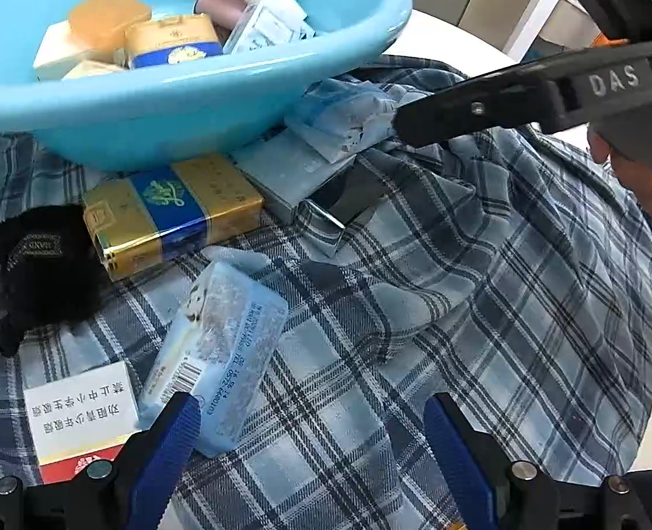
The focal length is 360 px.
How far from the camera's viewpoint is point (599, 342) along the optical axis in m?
0.23

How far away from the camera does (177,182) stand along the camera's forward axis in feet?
0.61

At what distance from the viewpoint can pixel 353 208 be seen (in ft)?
0.77

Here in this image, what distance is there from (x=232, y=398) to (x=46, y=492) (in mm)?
100

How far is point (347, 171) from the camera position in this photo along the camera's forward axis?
242 mm

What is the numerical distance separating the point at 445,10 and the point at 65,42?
1790 millimetres

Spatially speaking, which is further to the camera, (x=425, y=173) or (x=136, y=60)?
(x=425, y=173)

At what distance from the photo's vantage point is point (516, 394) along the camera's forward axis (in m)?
0.20

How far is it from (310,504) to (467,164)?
258mm

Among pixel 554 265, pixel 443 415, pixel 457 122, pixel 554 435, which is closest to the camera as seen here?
pixel 443 415

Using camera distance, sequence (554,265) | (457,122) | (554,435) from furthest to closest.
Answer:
(554,265) > (554,435) > (457,122)

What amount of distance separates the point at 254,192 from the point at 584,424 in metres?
0.29

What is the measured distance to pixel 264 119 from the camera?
0.20 metres

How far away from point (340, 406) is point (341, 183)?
0.14 m

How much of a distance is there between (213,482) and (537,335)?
23.2 centimetres

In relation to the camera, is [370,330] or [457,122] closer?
[457,122]

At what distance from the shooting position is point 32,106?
10.3 cm

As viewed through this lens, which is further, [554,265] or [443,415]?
[554,265]

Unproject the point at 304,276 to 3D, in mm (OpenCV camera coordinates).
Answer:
(-12, 6, 199)

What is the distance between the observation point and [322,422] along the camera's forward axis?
17.3cm

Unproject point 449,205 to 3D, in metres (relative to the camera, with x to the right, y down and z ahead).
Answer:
(0.091, -0.045, 0.251)

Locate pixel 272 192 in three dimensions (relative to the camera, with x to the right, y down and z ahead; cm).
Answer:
(-3.2, -4.5, 21.5)

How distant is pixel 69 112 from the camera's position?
0.11 m
